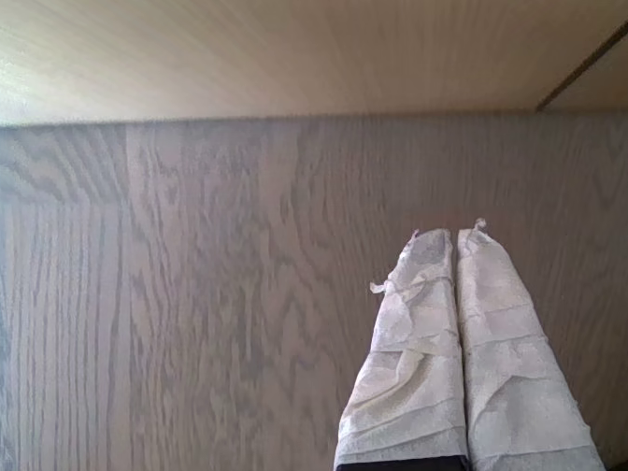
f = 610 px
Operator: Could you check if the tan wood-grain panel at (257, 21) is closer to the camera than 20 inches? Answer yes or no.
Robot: Yes.
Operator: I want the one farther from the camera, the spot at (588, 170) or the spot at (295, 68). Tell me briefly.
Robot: That's the spot at (588, 170).
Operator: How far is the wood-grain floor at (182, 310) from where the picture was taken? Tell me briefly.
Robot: That's 23.7 inches.
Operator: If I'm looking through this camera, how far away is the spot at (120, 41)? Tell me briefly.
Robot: It's about 13.4 inches away.
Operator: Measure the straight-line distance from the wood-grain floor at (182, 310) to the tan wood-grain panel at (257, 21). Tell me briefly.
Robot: About 14.2 inches apart.
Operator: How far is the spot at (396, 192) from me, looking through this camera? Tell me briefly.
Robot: 22.4 inches or so.
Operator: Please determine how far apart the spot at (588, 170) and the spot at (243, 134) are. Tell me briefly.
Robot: Straight line: 12.7 inches.
